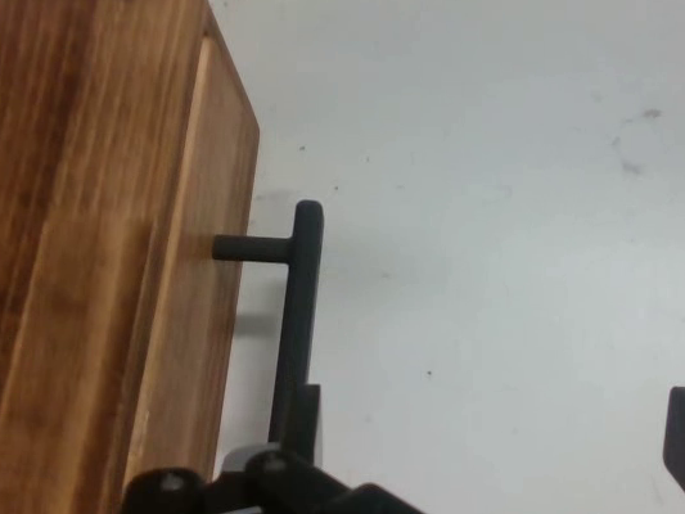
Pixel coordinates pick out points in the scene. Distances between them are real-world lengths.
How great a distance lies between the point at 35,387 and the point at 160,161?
108 mm

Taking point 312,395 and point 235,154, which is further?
point 235,154

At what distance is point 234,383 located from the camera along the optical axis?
446 mm

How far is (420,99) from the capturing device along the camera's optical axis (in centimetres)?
50.4

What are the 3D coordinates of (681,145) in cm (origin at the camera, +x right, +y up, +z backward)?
(20.7, 6.8, -47.4)

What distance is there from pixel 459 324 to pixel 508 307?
0.098 ft

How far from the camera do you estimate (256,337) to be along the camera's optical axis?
455 mm

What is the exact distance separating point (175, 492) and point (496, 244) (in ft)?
1.200

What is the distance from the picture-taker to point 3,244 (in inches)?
13.27

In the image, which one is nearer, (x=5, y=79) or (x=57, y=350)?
(x=57, y=350)

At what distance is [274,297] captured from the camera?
0.463 meters

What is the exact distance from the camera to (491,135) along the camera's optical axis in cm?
49.0

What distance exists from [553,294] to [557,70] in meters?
0.154

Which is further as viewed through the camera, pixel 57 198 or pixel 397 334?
pixel 397 334

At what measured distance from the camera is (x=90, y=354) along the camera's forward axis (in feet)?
1.034

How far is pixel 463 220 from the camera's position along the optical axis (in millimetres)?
470

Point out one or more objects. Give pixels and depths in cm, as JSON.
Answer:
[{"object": "box", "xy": [64, 243], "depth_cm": 33.5}, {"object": "handle", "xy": [297, 293], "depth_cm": 38.5}]

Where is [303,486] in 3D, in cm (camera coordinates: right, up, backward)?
(-0.6, -3.6, -12.2)
